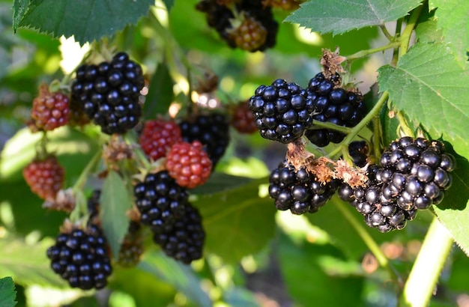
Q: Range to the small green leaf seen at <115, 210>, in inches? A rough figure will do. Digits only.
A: 11
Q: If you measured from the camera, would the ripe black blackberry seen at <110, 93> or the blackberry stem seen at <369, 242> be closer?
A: ripe black blackberry
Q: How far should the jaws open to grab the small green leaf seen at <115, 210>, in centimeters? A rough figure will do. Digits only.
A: 1
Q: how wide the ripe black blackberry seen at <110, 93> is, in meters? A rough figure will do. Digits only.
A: 0.02
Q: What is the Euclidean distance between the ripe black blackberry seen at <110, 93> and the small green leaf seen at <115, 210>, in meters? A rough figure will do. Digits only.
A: 0.04
